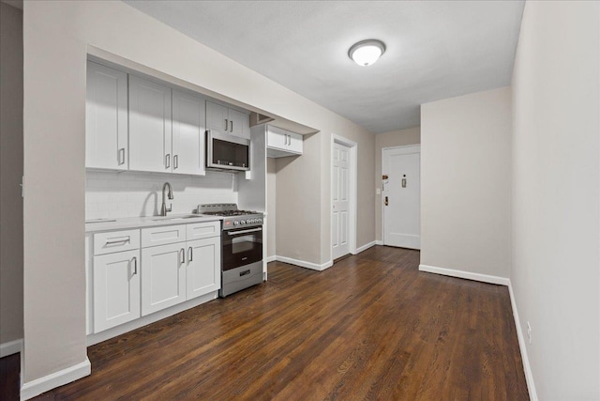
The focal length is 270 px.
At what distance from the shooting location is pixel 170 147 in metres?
2.90

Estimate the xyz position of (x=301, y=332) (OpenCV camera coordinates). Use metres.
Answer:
(0.01, 1.13, 2.29)

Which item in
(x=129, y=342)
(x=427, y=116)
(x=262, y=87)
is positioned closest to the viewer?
(x=129, y=342)

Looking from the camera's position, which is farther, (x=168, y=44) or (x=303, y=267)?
(x=303, y=267)

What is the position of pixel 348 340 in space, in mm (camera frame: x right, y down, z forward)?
(391, 1132, 2174)

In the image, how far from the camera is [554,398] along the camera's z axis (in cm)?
109

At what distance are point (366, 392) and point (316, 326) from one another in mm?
840

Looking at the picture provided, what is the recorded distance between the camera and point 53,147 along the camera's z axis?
166cm

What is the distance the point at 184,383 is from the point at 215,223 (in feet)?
5.08

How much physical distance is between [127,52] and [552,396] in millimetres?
3106

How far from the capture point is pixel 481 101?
11.6 ft

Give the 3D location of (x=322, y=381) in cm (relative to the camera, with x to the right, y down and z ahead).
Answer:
(14, 114, 170)

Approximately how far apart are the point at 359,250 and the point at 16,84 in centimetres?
504

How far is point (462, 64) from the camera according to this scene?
9.29 ft

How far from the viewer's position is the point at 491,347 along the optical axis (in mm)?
2062

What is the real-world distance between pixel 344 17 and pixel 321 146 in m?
2.13

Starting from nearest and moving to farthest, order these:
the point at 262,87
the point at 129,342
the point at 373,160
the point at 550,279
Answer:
the point at 550,279
the point at 129,342
the point at 262,87
the point at 373,160

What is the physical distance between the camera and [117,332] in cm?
224

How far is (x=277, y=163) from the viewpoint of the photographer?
4680mm

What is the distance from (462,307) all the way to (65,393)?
10.8ft

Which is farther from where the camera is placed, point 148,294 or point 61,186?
point 148,294

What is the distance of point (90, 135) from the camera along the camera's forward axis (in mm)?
2340
